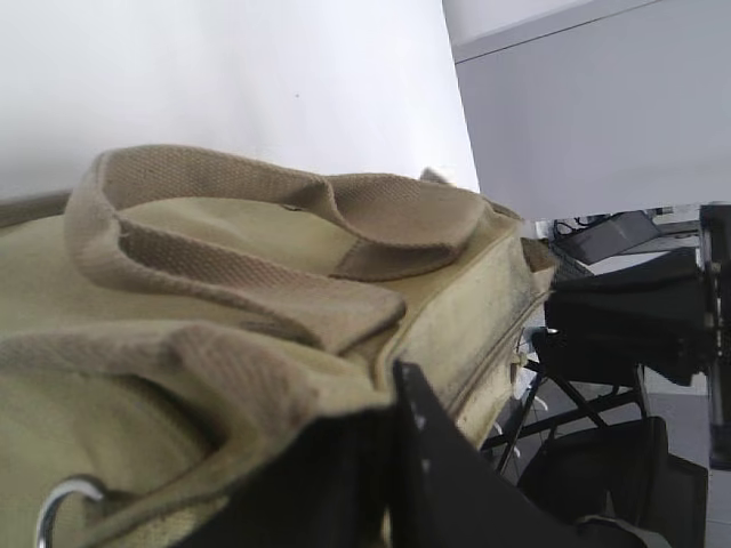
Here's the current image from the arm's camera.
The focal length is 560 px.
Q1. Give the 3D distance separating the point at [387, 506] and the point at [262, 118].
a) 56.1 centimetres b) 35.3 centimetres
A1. b) 35.3 centimetres

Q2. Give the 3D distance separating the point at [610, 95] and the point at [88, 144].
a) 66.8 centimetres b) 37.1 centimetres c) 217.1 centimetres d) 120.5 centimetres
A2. d) 120.5 centimetres

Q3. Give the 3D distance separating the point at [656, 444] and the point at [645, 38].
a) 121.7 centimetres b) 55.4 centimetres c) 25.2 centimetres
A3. a) 121.7 centimetres

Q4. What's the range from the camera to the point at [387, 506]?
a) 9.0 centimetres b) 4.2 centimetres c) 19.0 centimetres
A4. a) 9.0 centimetres

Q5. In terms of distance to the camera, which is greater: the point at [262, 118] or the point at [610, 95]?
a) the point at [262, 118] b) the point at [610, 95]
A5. b) the point at [610, 95]

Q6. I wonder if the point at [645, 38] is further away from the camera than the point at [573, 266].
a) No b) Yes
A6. a) No

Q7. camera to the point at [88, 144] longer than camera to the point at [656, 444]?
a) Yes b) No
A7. b) No

